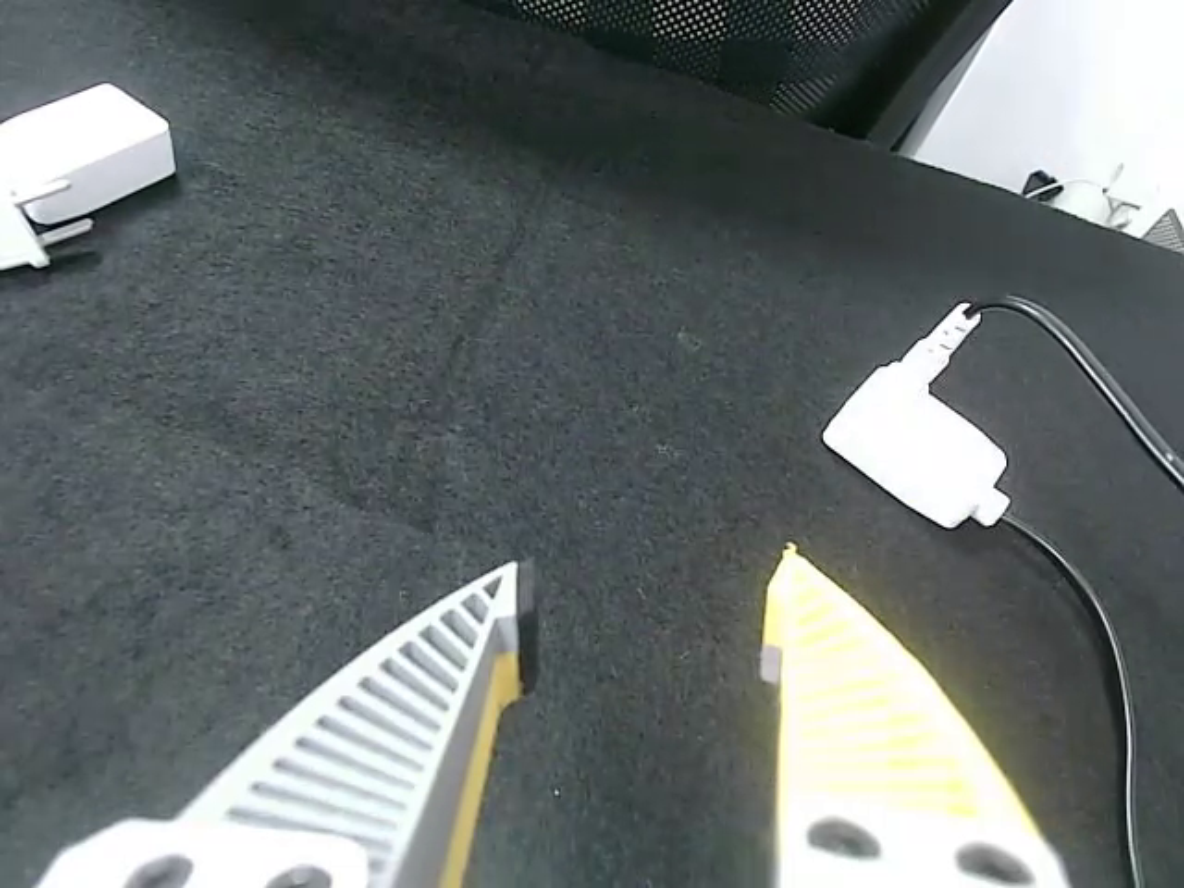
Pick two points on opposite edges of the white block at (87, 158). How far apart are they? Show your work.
Actual span ≈ 3.3 cm
Edge pixels: (65, 99), (105, 206)
Apparent span = √((105 − 65)² + (206 − 99)²) = 114 px
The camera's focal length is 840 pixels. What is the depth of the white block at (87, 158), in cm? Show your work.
Depth = focal length × actual span / apparent span = 840 × 3.3 / 114 = 24.3 cm
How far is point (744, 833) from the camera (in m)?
0.186
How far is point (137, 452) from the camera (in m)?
0.205
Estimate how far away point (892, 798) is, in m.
0.086
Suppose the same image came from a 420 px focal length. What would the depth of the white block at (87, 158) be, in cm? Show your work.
Depth = focal length × actual span / apparent span = 420 × 3.3 / 114 = 12.2 cm
